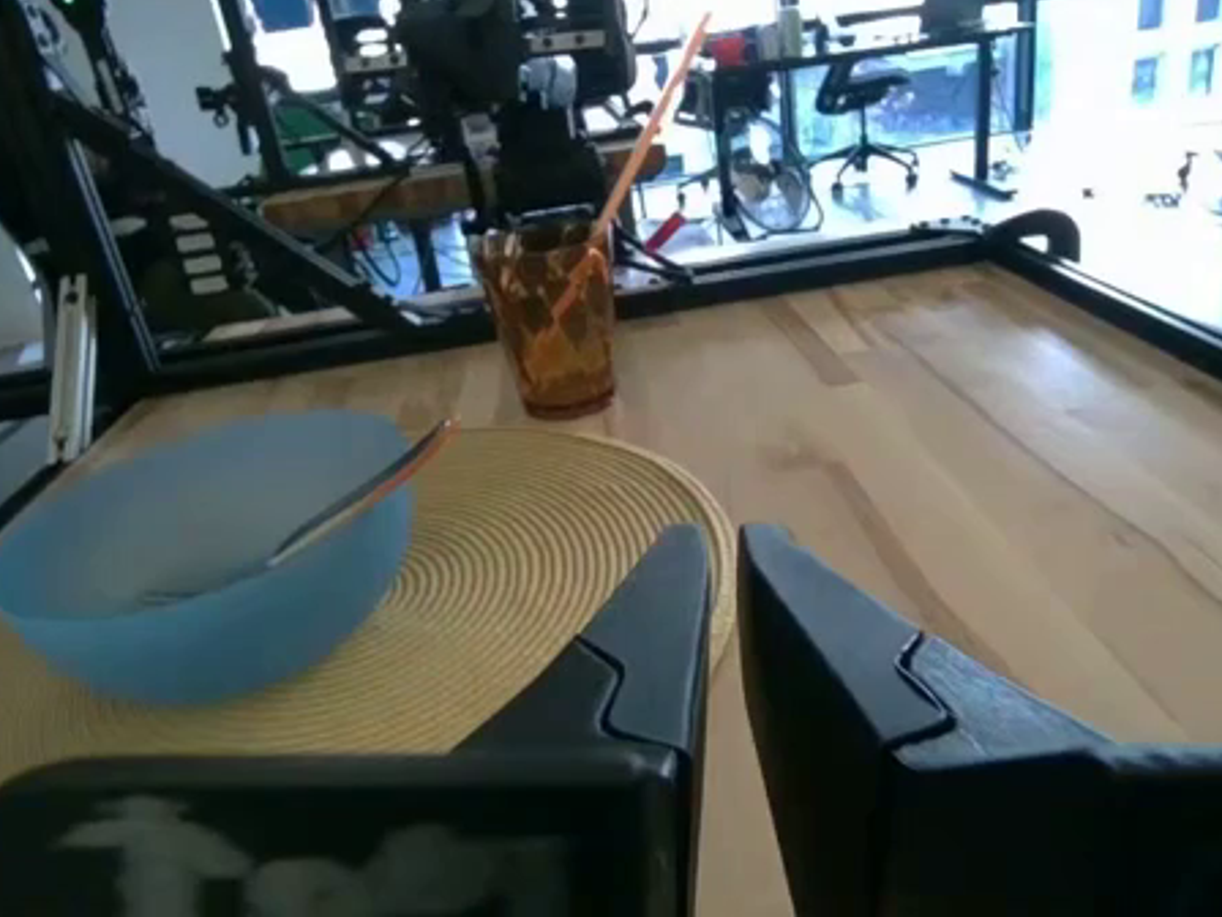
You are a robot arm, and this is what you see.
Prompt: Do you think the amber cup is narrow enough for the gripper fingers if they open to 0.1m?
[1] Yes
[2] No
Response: 1

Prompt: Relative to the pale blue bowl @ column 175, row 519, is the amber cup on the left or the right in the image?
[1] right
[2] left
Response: 1

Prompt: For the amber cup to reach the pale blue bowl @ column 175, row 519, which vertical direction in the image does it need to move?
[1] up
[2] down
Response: 2

